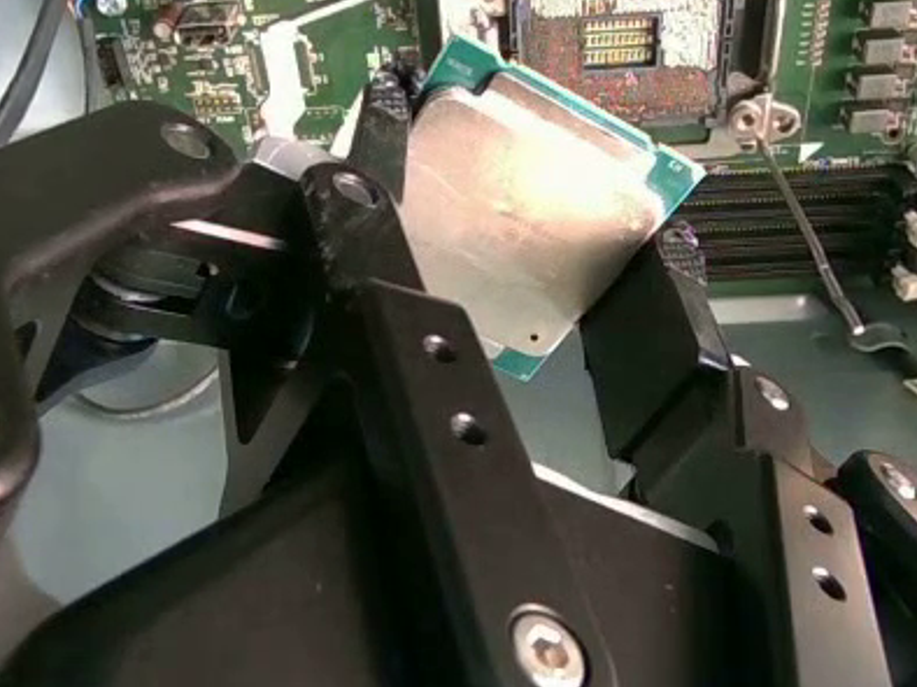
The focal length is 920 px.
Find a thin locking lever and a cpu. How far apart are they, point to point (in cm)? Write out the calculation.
Thin locking lever: at (829, 278), depth ≈ 28.0 cm
Cpu: at (538, 201), depth ≈ 14.3 cm
Difference across the image ≈ 10.3 cm
Depth difference = 28.0 - 14.3 = 13.7 cm
Straight-line distance = √(difference across the image² + depth difference²) = √(10.3² + 13.7²) = 17.1 cm
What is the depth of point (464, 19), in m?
0.24
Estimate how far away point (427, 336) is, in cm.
8.9
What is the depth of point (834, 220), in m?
0.28
